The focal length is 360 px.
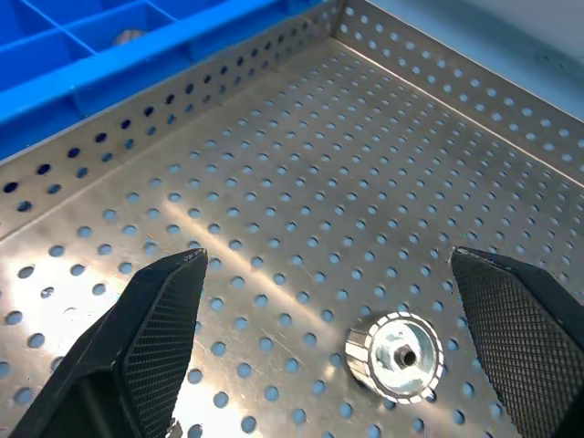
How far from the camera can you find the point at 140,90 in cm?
21.4

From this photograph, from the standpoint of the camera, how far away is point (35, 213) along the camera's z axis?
0.624 feet

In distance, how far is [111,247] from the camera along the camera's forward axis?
19.5 centimetres

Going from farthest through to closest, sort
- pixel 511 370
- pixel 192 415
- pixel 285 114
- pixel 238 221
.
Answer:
pixel 285 114, pixel 238 221, pixel 192 415, pixel 511 370

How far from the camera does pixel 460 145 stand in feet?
1.05

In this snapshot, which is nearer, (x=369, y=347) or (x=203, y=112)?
(x=369, y=347)

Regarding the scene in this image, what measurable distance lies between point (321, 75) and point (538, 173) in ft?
0.71

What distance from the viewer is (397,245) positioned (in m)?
0.24

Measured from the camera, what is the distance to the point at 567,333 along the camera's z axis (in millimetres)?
61

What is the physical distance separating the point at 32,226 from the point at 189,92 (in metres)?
0.12

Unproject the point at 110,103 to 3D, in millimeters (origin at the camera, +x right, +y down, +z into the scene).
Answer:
(-98, -64, 201)

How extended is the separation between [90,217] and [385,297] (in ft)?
0.58

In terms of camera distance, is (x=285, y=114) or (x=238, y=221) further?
(x=285, y=114)

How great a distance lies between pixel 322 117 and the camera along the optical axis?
0.29m

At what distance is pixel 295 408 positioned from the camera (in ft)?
0.57

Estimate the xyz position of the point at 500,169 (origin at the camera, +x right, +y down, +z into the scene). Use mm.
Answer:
(189, -43, 315)

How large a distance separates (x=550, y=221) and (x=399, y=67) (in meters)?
0.19

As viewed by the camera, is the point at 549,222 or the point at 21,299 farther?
the point at 549,222

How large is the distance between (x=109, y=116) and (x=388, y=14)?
0.26 metres

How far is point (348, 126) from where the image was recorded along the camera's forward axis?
297mm

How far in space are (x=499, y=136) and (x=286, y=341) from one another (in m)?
0.29

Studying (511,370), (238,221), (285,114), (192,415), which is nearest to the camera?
(511,370)

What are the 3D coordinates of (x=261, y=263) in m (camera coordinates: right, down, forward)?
(-0.015, 0.026, 0.211)
